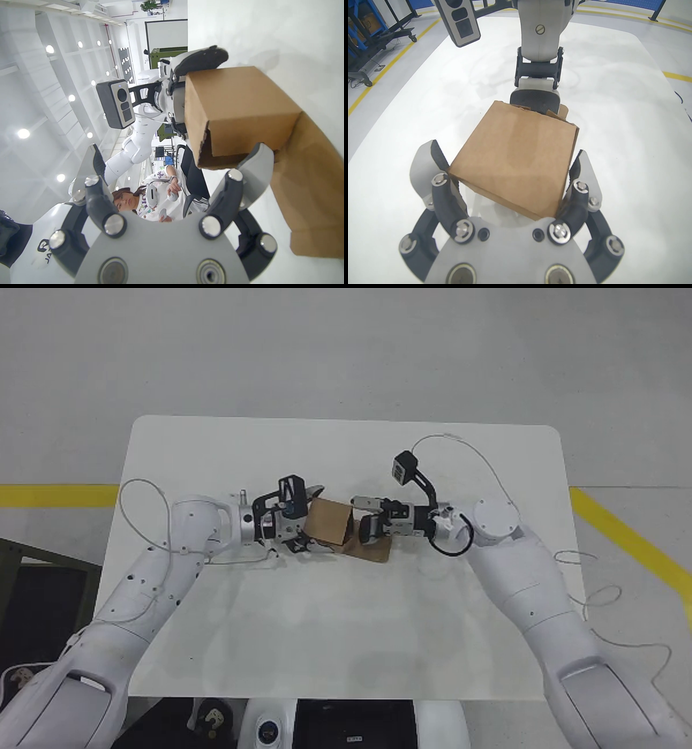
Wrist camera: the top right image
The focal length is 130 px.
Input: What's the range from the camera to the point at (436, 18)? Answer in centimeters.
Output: Estimated at 218 centimeters.
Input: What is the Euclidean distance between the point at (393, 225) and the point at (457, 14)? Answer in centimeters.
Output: Roughly 25 centimeters in a straight line.
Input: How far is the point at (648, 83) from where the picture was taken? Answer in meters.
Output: Looks like 0.26 meters.
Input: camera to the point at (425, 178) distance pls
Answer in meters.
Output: Estimated at 0.08 meters.
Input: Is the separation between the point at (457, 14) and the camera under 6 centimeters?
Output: no
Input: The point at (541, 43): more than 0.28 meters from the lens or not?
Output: no
